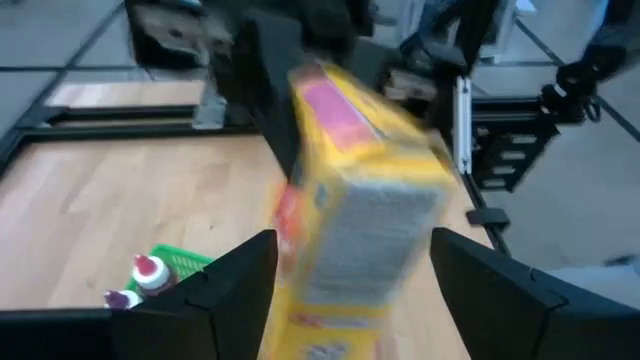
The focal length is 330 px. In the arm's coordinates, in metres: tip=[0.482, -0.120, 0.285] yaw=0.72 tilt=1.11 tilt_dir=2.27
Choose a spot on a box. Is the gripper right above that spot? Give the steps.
Box: pixel (352, 200)
Going straight down, the gripper lands at: (352, 239)
Error right in the picture ≈ -0.003 m
Error up in the picture ≈ -0.005 m (measured in the arm's xy plane; from this camera angle, the point appears above the landing spot)
Picture right, in the arm's axes = (cos(yaw), sin(yaw)) = (cos(0.72), sin(0.72)) = (0.752, 0.659)
Picture up, in the arm's axes = (-sin(yaw), cos(yaw)) = (-0.659, 0.752)
Move = error right × picture right + error up × picture up = -0.003 × (0.752, 0.659) + (-0.005) × (-0.659, 0.752) = (0.001, -0.006) m
Target = tip + move = (0.482, -0.120) + (0.001, -0.006) = (0.483, -0.126) m
Length of the move = √(0.001² + (-0.006)²) = 0.006 m
Lined up (within 0.02 m)? 0.006 < 0.02, so yes
